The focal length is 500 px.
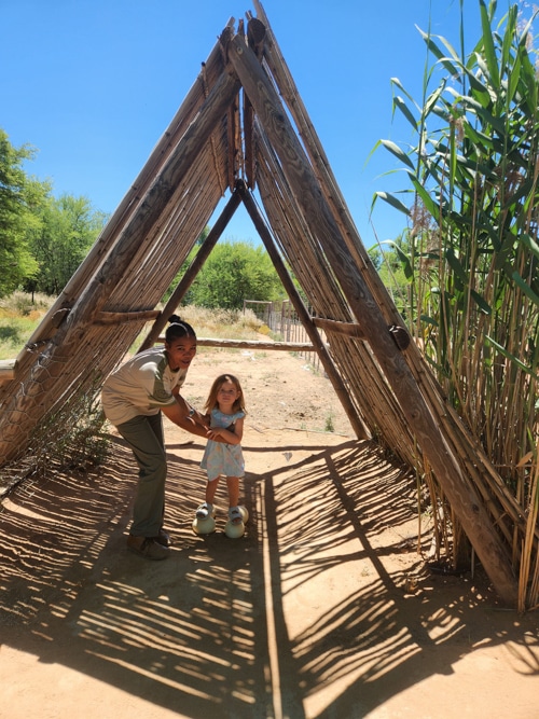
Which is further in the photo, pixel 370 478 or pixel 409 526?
pixel 370 478

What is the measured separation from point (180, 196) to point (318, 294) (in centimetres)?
142

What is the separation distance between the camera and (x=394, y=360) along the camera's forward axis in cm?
228

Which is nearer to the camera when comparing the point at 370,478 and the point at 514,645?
the point at 514,645

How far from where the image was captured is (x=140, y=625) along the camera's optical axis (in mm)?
2287

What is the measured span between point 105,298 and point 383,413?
97.2 inches

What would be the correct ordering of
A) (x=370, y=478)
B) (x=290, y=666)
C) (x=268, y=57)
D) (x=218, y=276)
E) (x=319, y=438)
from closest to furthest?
(x=290, y=666)
(x=268, y=57)
(x=370, y=478)
(x=319, y=438)
(x=218, y=276)

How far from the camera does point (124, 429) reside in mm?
2918

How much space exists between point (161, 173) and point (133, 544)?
2139 mm

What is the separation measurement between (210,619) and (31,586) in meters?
0.94

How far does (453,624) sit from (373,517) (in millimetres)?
1287

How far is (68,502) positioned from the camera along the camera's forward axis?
3.66m

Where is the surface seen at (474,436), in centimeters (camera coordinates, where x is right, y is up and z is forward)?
(97, -36, 237)

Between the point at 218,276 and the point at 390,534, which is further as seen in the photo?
the point at 218,276

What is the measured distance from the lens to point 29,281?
27.0 metres

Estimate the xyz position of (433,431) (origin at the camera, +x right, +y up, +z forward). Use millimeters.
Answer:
(748, -329, 2273)

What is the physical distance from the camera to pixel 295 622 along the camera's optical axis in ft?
7.73

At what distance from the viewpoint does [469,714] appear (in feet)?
5.55

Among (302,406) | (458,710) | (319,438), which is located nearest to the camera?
(458,710)

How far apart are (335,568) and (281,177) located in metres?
2.76

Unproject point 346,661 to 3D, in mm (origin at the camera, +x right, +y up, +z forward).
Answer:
(314, -1229, 2033)

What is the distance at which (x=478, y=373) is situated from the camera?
2.40m

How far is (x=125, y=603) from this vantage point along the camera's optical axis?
245 centimetres
